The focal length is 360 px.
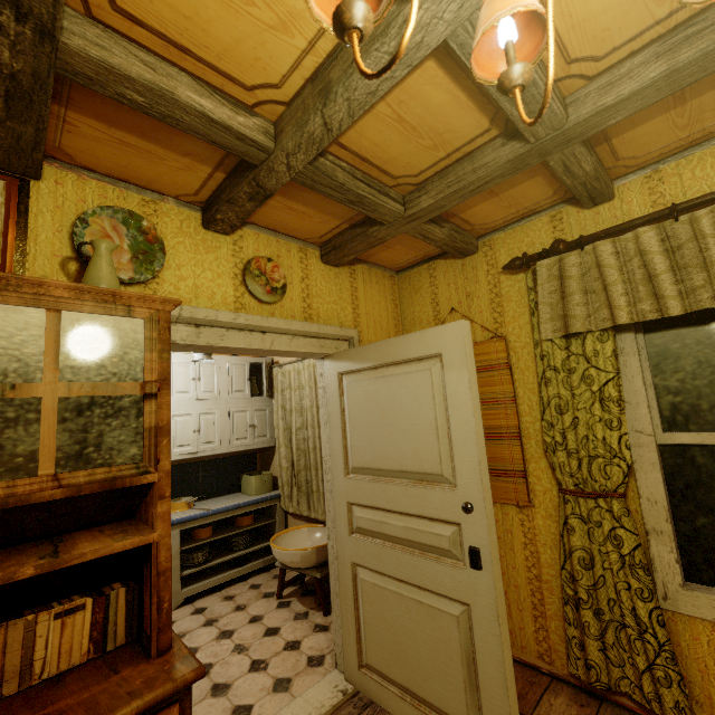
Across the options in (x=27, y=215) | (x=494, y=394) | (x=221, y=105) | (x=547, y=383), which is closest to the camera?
(x=221, y=105)

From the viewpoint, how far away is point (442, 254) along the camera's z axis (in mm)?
2896

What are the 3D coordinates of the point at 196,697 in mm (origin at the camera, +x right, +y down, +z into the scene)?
(-1023, 2156, 2266)

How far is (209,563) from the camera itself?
368 cm

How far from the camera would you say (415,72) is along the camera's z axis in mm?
1311

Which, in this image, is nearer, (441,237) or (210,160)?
(210,160)

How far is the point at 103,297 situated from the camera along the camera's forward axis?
124 centimetres

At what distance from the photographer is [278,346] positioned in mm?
2207

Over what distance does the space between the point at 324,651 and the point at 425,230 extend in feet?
9.99

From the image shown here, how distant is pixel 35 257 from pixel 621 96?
241 cm

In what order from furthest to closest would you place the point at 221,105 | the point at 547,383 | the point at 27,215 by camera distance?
the point at 547,383, the point at 27,215, the point at 221,105

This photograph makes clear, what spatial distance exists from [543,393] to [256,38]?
86.8 inches

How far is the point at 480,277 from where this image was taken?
2.65m

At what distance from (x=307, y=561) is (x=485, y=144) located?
3.31 meters

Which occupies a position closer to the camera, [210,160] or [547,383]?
[210,160]

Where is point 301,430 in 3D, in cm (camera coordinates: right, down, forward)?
(-63, 82, 401)

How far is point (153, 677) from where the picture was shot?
3.61 ft

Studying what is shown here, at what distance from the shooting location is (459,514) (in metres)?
1.75

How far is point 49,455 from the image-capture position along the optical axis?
1085 millimetres

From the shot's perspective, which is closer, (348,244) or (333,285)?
(348,244)

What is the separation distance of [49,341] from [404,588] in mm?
2007

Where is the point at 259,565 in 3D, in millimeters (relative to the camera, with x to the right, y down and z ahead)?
(-1085, 2313, 3969)

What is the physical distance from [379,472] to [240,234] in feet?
5.49
